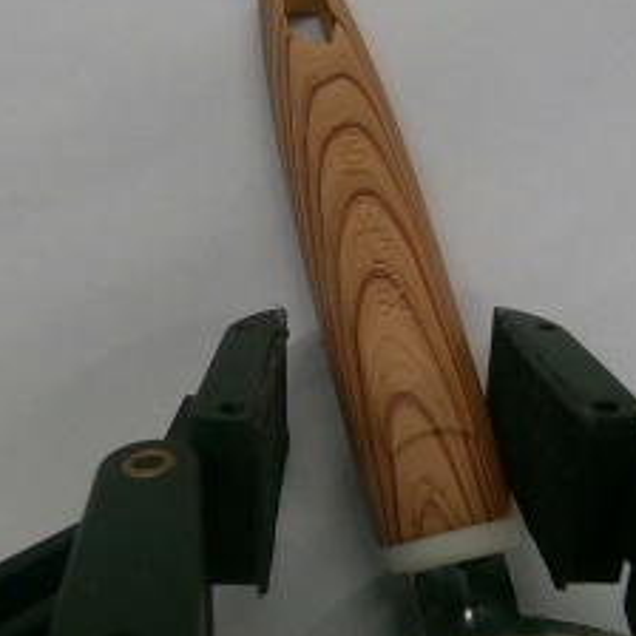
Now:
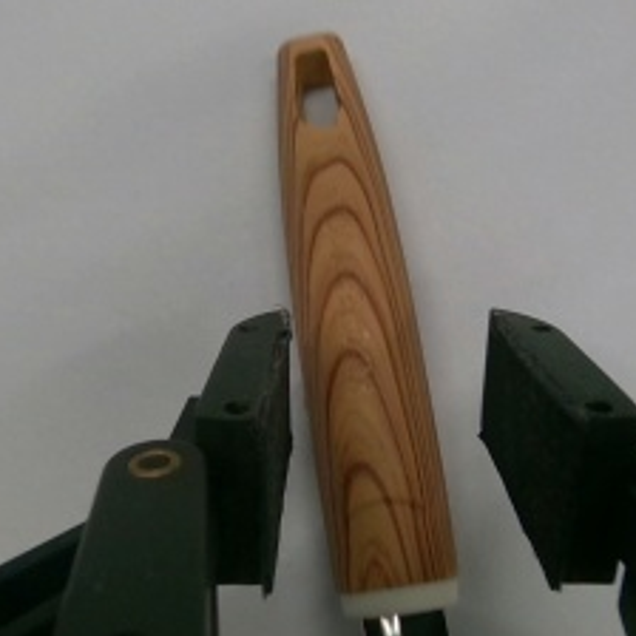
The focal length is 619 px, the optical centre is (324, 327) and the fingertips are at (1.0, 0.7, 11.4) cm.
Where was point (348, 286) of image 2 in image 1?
[367, 204]
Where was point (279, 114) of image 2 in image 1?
[268, 56]
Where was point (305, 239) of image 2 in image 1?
[311, 160]
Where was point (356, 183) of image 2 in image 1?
[363, 99]
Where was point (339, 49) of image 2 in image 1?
out of view
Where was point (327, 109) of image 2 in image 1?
[321, 31]
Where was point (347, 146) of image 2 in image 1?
[349, 62]
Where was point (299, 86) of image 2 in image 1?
[287, 9]
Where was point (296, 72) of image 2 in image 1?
out of view
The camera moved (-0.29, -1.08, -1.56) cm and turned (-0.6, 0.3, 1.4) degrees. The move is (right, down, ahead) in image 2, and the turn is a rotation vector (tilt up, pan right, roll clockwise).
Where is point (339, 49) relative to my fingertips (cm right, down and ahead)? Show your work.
In image 1: out of view, so can't triangulate
Depth ≈ 14.1 cm
Right of the camera = (x - centre x) * depth / focal length = (339 - 324) * 14.1 / 619 = 0.3 cm
Down from the camera = (y - centre y) * depth / focal length = (49 - 327) * 14.1 / 619 = -6.3 cm
From the fingertips = (right, down, depth) - fingertips = (0.3, -6.3, 14.1) - (1.0, 0.7, 11.4) = (-0.7, -7.0, 2.7) cm
Between the fingers? no
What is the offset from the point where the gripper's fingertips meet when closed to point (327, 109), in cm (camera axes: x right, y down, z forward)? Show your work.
In image 1: (321, 31)
Lens distortion: small
Without the rotation = (321, 31) rotated by (0.6, -0.3, -1.4) degrees = (310, 23)
Disparity in y = 23 - 109 = -86 px
Pixels from centre = 23 - 327 = -304 px
Depth = (focal length * move down - pixels from centre * move ahead) / disparity = (619 * (-1.08) - (-304) * (-1.56)) / (-86) = (-668.52 - 474.24) / (-86) = -1142.76 / (-86) = 13.3 cm
Right of the camera = (x - centre x) * depth / focal length = (327 - 324) * 13.3 / 619 = 0.1 cm
Down from the camera = (y - centre y) * depth / focal length = (109 - 327) * 13.3 / 619 = -4.7 cm
From the fingertips = (right, down, depth) - fingertips = (0.1, -4.7, 13.3) - (1.0, 0.7, 11.4) = (-0.9, -5.4, 1.9) cm
Between the fingers? no
